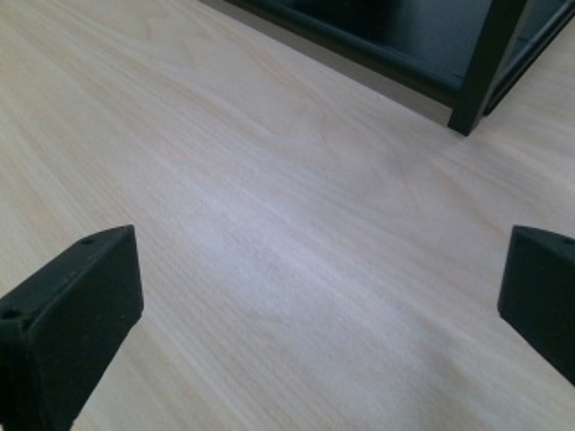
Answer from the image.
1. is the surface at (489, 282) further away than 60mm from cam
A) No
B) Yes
B
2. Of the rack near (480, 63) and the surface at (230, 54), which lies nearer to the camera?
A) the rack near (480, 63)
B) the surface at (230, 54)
A
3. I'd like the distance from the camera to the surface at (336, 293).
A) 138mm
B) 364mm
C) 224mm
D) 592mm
A
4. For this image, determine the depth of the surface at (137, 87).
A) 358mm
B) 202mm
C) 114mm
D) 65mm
B
